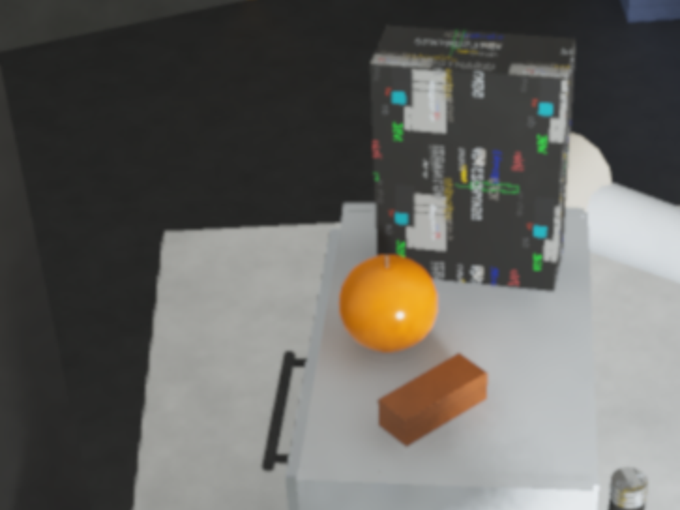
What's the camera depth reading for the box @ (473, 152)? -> The camera is 1.22 meters from the box @ (473, 152).
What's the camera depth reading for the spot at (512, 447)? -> The camera is 1.13 meters from the spot at (512, 447).
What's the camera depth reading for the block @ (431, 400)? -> The camera is 1.14 meters from the block @ (431, 400).
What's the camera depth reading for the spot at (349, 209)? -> The camera is 1.39 meters from the spot at (349, 209).
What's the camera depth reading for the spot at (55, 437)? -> The camera is 2.04 meters from the spot at (55, 437).
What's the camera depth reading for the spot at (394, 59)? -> The camera is 1.19 meters from the spot at (394, 59).
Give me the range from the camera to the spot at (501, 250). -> I'd say 1.26 meters.
